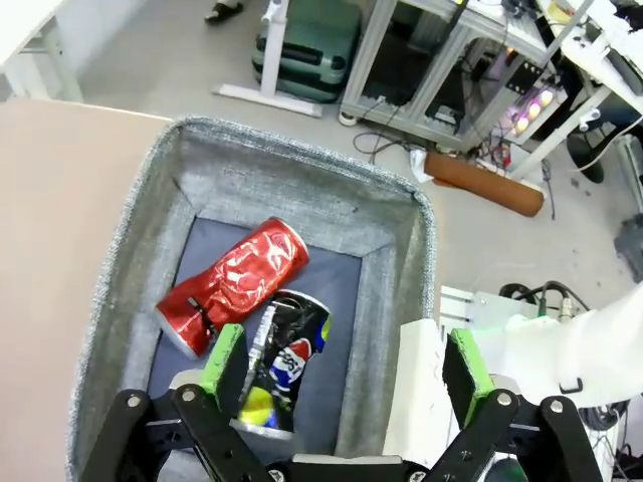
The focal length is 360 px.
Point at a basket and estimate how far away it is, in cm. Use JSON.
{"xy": [121, 292], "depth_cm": 22.8}
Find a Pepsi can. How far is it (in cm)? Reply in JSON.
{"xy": [284, 356], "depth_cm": 25.9}
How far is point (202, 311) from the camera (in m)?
0.251
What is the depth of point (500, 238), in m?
1.539
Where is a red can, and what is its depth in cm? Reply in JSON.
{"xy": [234, 283], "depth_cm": 26.6}
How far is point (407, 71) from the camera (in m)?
1.381
